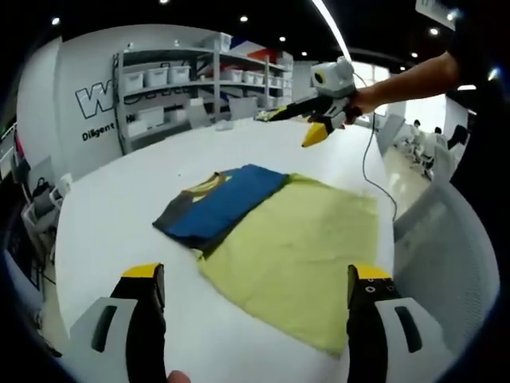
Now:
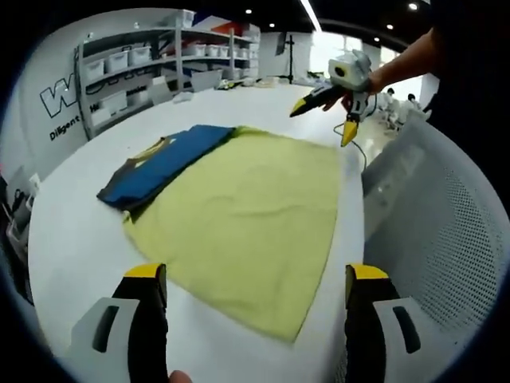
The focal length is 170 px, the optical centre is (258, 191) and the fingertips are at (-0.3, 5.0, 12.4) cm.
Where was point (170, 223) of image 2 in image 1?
[245, 267]
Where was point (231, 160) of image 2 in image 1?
[290, 209]
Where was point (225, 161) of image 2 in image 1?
[285, 210]
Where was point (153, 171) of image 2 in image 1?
[216, 211]
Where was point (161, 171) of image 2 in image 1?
[225, 212]
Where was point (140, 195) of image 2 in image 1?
[209, 235]
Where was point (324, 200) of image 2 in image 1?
[366, 250]
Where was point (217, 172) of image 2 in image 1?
[280, 221]
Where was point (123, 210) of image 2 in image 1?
[193, 248]
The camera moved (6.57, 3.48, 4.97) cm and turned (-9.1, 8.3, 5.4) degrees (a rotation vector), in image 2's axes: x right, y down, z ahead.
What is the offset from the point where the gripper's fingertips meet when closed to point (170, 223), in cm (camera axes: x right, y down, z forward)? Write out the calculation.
Same point in image 1: (245, 267)
Lens distortion: too large to triangulate
Depth ≈ 19.2 cm
Right of the camera ≈ -11.2 cm
Down from the camera ≈ 4.1 cm
From the fingertips = (right, down, depth) - fingertips = (-11.2, 4.1, 19.2) - (-0.3, 5.0, 12.4) = (-10.9, -0.9, 6.8) cm
Between the fingers? no
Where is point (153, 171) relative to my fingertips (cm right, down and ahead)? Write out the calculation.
Same point in image 1: (216, 211)
Lens distortion: too large to triangulate
Depth ≈ 27.2 cm
Right of the camera ≈ -19.6 cm
Down from the camera ≈ -3.6 cm
From the fingertips = (right, down, depth) - fingertips = (-19.6, -3.6, 27.2) - (-0.3, 5.0, 12.4) = (-19.3, -8.6, 14.8) cm
Between the fingers? no
